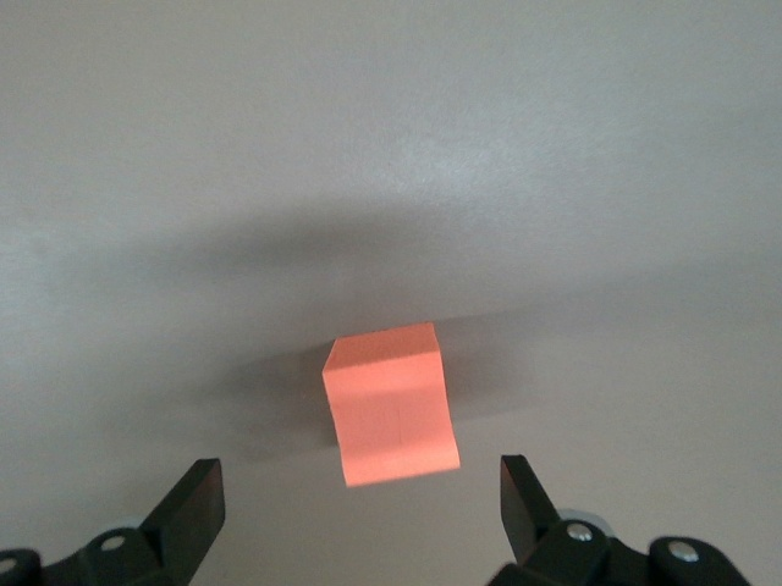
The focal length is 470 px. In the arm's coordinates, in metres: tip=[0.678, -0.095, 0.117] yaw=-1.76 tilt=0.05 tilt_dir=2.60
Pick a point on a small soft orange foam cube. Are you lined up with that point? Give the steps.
Small soft orange foam cube: at (384, 379)
Going straight down, the gripper lands at: (373, 391)
Error right in the image ≈ 0.006 m
Error up in the image ≈ 0.006 m
Image right, in the arm's axes = (cos(yaw), sin(yaw)) = (cos(-1.76), sin(-1.76)) = (-0.188, -0.982)
Image up, in the arm's axes = (-sin(yaw), cos(yaw)) = (0.982, -0.188)
Move = error right × image right + error up × image up = 0.006 × (-0.188, -0.982) + 0.006 × (0.982, -0.188) = (0.005, -0.007) m
Target = tip + move = (0.678, -0.095) + (0.005, -0.007) = (0.683, -0.102) m
Length of the move = √(0.005² + (-0.007)²) = 0.009 m
Lined up (within 0.02 m)? 0.009 < 0.02, so yes
